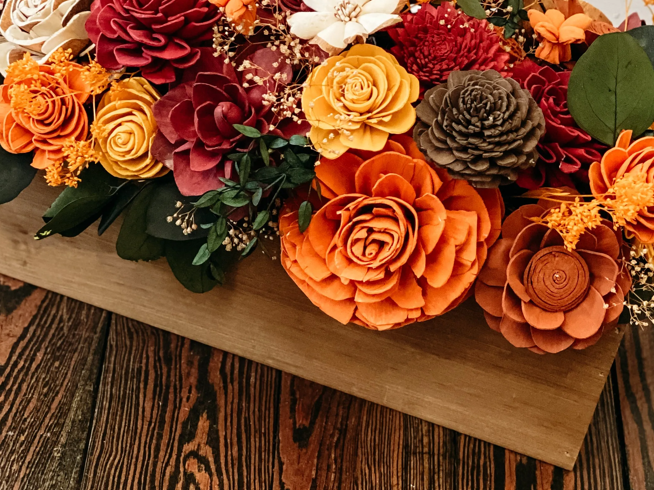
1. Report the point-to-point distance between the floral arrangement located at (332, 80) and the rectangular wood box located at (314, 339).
I'd say 147 mm.
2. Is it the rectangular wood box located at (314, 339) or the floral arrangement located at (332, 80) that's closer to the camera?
The floral arrangement is closer to the camera.
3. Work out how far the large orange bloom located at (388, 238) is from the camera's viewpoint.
Depth: 566 mm.
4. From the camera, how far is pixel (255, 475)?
I'd estimate 643 mm.
